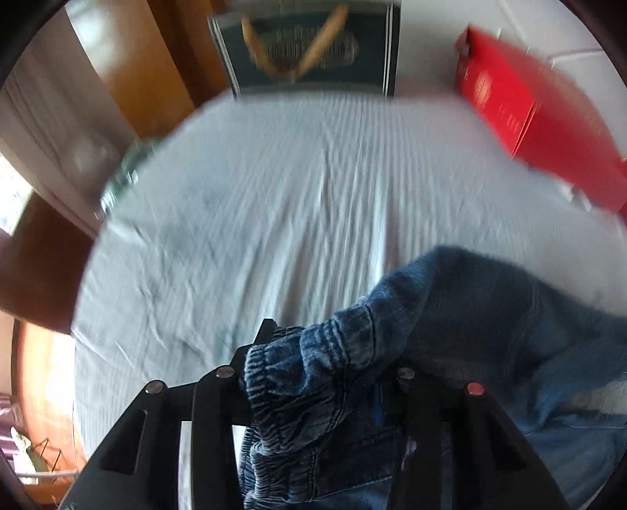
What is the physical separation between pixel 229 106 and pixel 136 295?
35.3 cm

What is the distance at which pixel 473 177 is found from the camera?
0.254 metres

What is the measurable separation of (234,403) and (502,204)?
34.8cm

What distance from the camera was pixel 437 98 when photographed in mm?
336

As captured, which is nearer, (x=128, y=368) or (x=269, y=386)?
(x=269, y=386)

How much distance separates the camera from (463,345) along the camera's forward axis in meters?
0.157

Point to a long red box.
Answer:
[528, 117]

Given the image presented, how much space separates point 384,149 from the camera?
10.87 inches

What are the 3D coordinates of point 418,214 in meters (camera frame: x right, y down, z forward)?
(0.113, -0.053, 0.236)

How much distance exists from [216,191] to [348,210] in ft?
0.521

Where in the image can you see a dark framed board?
[309,51]

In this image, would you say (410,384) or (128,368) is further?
(128,368)

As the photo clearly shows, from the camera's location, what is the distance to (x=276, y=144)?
291mm

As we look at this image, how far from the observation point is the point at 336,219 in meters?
0.239

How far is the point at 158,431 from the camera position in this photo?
4.4 centimetres

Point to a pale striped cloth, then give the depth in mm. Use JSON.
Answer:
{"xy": [274, 195], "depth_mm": 256}

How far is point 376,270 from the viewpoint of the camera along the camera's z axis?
21.6 centimetres

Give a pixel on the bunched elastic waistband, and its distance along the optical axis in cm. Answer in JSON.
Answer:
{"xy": [297, 372], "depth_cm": 7.8}

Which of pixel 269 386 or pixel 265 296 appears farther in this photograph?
pixel 265 296

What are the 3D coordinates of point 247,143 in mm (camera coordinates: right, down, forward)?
(-91, -168, 298)

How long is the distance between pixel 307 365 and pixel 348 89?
1.420ft
